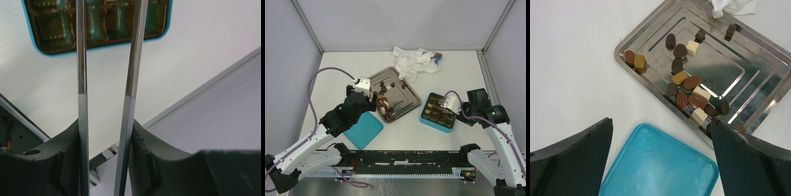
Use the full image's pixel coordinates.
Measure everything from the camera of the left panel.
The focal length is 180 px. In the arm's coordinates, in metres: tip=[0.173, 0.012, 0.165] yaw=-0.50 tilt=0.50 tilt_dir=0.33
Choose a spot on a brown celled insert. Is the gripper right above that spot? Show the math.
Brown celled insert: pixel (52, 24)
Where the gripper would land: (71, 61)
Offset right in the image ≈ -0.023 m
Offset up in the image ≈ 0.057 m
Image right, in the arm's axes = (cos(yaw), sin(yaw)) = (cos(-0.50), sin(-0.50)) = (0.878, -0.479)
Image up, in the arm's axes = (-sin(yaw), cos(yaw)) = (0.479, 0.878)
Move = offset right × image right + offset up × image up = -0.023 × (0.878, -0.479) + 0.057 × (0.479, 0.878) = (0.007, 0.061) m
Goal = tip + move = (0.173, 0.012) + (0.007, 0.061) = (0.180, 0.073) m
Length of the move = √(0.007² + 0.061²) = 0.061 m
Lined up (within 0.02 m)? 0.061 ≥ 0.02, so no
